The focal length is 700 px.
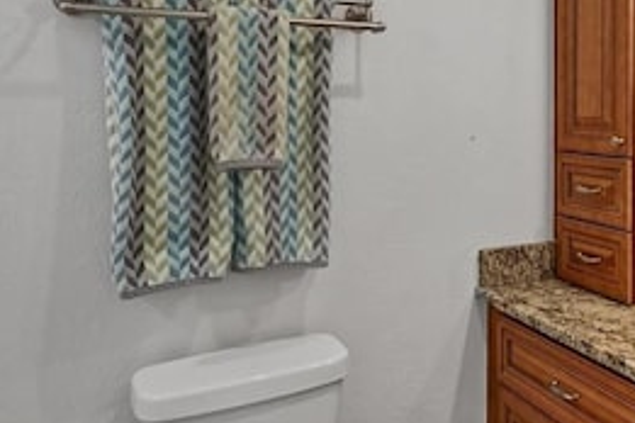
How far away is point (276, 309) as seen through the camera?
189 cm

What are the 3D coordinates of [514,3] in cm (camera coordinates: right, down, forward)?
(59, -62, 197)

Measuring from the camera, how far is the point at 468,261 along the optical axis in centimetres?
204

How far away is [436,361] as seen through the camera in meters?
2.05

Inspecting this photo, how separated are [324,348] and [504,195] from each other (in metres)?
0.70

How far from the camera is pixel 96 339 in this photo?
179 cm

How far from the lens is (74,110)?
1.70 m

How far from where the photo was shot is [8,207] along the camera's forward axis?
5.55ft

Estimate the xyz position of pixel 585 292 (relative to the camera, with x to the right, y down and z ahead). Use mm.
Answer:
(774, 237, 1951)

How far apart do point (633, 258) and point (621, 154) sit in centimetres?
28

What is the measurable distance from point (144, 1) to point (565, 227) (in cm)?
132

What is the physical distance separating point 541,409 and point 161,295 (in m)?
1.00

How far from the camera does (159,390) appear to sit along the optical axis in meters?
1.65

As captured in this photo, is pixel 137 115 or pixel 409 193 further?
pixel 409 193

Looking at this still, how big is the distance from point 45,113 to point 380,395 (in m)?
1.11

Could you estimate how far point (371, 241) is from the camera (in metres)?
1.94

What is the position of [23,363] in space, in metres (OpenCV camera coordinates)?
(-0.61, 0.31, 1.75)

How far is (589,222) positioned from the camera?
1931 millimetres

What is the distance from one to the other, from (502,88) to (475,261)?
1.70ft
